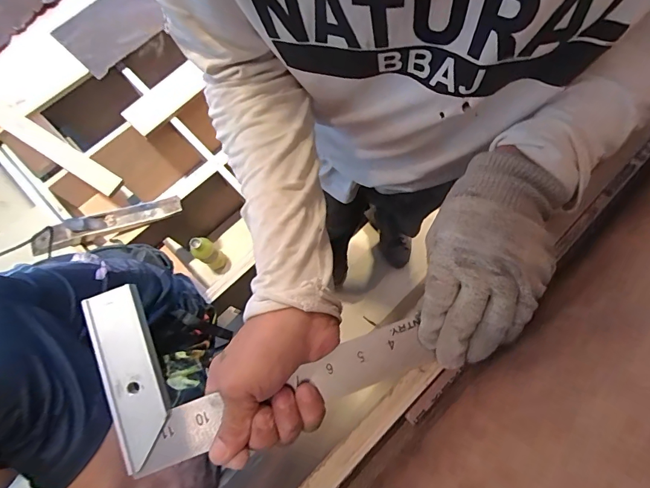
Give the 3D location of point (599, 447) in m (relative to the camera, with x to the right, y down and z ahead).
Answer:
(0.097, 0.072, 0.135)

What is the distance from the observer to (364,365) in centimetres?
30.2

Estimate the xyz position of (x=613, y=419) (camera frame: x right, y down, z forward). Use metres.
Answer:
(0.107, 0.065, 0.141)

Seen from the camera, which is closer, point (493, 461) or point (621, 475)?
point (621, 475)

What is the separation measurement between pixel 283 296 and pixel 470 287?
126mm

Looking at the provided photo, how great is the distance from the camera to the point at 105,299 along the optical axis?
12.24 inches

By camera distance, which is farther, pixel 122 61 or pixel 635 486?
pixel 122 61

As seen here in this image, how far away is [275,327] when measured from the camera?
27.1 centimetres

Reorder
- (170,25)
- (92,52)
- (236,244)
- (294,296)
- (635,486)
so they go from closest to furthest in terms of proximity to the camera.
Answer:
(635,486) < (294,296) < (170,25) < (92,52) < (236,244)

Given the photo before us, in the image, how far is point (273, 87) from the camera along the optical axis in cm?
35.1

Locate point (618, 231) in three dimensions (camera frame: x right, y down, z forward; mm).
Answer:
(228, -10, 296)

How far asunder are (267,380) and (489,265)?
163 millimetres

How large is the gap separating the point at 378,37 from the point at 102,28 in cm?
124.9

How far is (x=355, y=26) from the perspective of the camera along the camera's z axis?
25.2 centimetres

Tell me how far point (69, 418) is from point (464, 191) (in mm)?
456

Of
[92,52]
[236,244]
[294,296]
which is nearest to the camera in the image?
[294,296]

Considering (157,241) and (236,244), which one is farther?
(236,244)

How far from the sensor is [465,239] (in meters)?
0.25

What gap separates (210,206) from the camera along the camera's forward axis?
1306 millimetres

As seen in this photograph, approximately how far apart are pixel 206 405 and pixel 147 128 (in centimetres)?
104.1

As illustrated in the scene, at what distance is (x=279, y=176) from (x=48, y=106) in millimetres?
1150

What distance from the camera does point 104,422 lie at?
44.6 cm

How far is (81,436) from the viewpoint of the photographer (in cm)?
43.0
